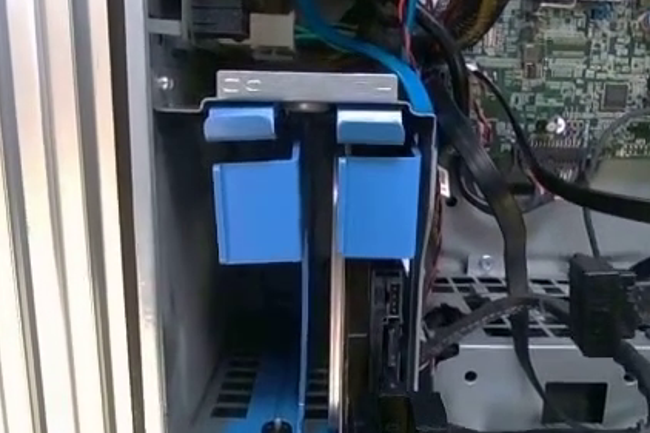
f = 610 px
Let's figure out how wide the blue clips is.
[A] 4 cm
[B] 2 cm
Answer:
B
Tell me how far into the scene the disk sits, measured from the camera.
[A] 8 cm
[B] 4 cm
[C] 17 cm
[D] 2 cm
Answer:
C
